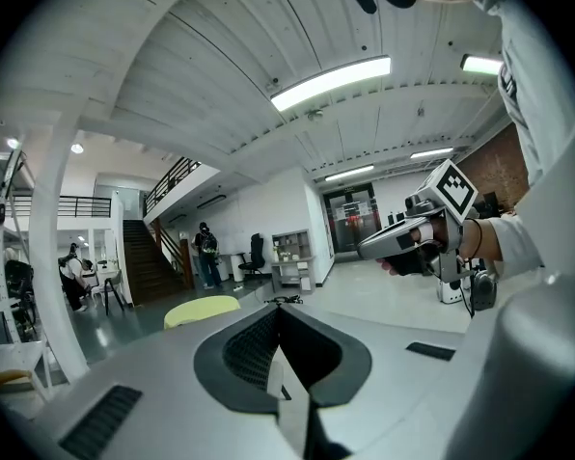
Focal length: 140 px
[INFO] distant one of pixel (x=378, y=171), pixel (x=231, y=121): pixel (x=378, y=171)
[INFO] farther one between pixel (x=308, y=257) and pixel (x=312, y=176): pixel (x=312, y=176)
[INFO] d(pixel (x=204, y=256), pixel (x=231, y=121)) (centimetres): 284
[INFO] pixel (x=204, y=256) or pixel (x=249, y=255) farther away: pixel (x=249, y=255)
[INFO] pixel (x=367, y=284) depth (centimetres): 271
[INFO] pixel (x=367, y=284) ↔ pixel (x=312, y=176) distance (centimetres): 305
